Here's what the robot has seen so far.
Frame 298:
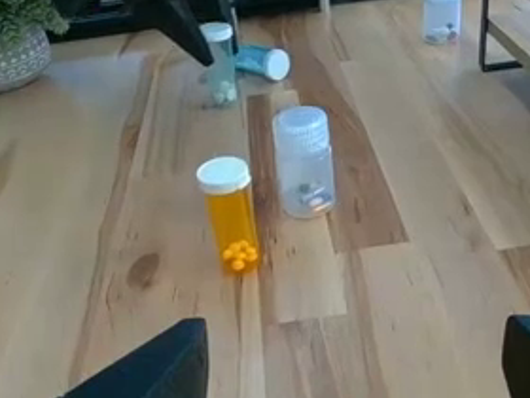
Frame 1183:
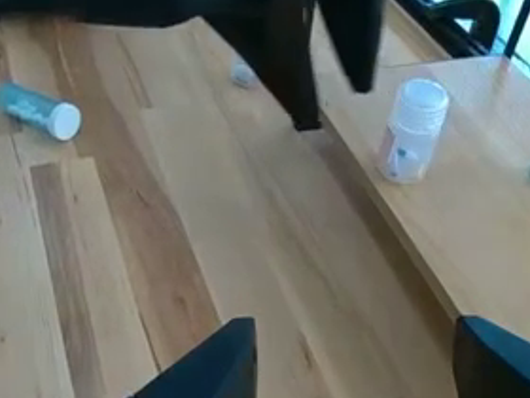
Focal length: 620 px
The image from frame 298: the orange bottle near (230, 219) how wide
24 millimeters.
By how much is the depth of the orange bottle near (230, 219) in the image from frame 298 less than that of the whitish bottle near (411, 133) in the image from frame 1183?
63 millimeters.
